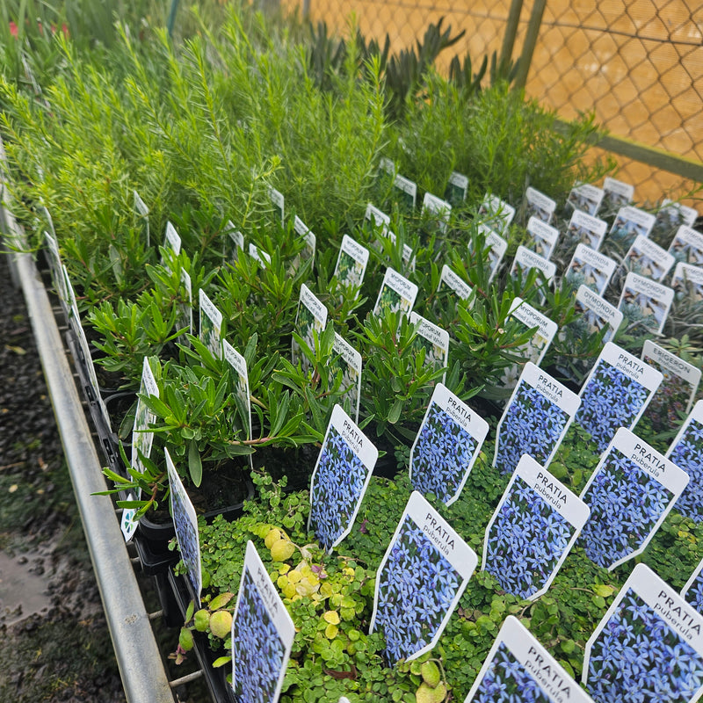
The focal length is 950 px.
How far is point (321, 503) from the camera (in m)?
0.66
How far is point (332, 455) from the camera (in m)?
0.64
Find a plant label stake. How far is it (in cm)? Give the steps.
Position in the image: (420, 582)
Opposite edges: (394, 663), (434, 510)
Size in pixels = √((434 − 394)² + (663 − 510)²) = 158 px
Actual size ≈ 9.3 cm
Distance from the camera = focal length × actual size / size in pixels = 950 × 9.3 / 158 = 55.9 cm
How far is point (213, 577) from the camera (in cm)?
62.0
